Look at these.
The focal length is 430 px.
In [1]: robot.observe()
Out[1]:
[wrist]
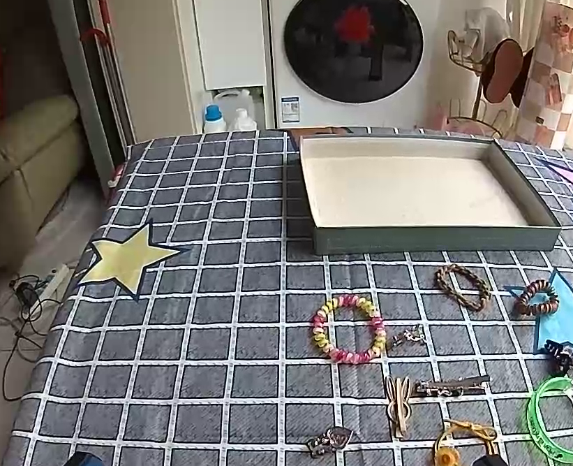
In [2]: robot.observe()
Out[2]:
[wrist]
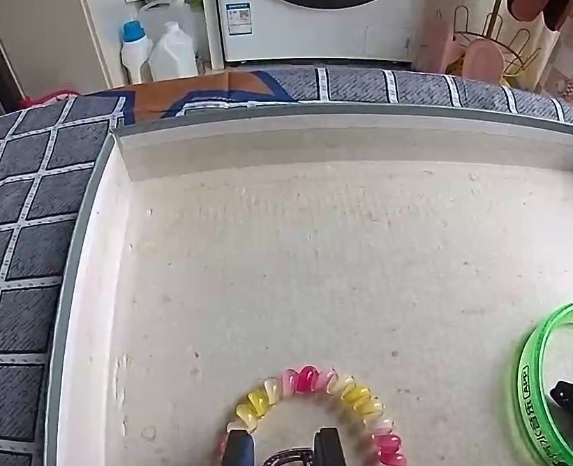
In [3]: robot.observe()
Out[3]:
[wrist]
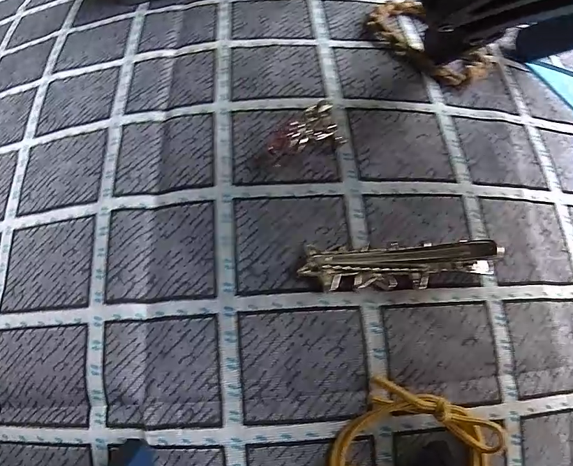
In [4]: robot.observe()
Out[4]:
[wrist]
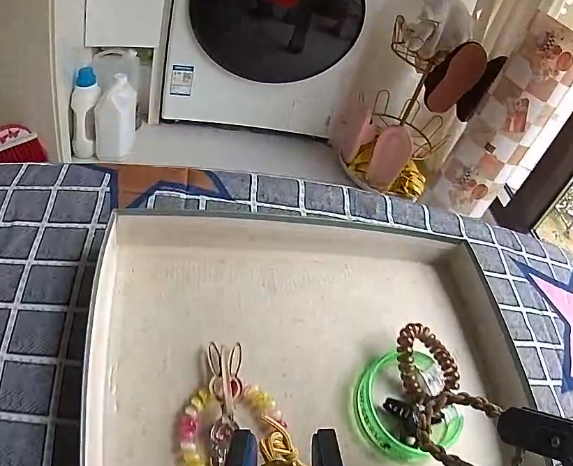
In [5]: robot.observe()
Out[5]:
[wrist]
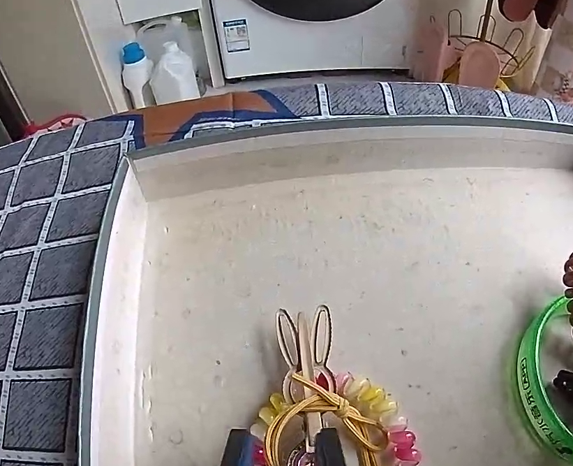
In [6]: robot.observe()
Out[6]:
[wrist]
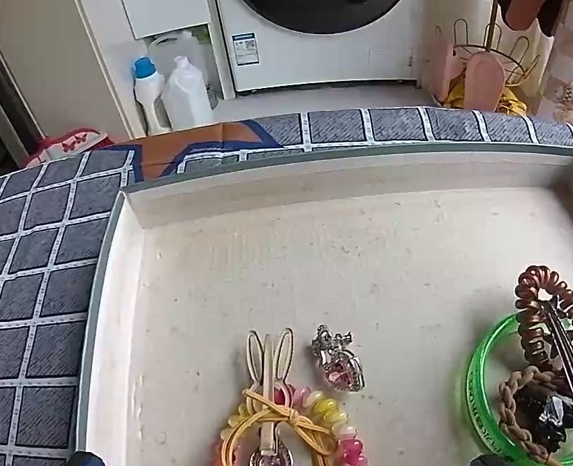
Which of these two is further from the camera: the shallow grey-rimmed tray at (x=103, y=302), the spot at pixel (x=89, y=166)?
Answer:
The spot at pixel (x=89, y=166) is the more distant one.
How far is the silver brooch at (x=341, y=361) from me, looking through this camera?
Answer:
Roughly 6.8 inches from the viewpoint.
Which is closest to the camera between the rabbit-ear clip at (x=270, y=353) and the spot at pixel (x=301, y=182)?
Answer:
The rabbit-ear clip at (x=270, y=353) is nearer.
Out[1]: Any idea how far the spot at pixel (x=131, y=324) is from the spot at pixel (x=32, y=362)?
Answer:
I get 34.4 inches.
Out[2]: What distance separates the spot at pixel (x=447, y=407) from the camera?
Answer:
Roughly 5.6 inches.
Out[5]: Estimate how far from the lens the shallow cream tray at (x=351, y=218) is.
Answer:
The shallow cream tray at (x=351, y=218) sits about 8.3 inches away.
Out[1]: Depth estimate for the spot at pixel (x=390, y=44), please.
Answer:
Maybe 57.3 inches.
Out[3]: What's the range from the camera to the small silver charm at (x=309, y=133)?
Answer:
The depth is 5.9 inches.
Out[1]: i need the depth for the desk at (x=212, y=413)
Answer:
It's 12.2 inches away.
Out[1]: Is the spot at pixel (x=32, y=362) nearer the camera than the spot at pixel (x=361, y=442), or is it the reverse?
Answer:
The spot at pixel (x=361, y=442), by the look of it.
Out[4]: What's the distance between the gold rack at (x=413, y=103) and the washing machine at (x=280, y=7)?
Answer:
The distance is about 20.8 inches.
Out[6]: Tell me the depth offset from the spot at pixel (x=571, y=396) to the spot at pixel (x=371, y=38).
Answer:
Just about 41.7 inches.
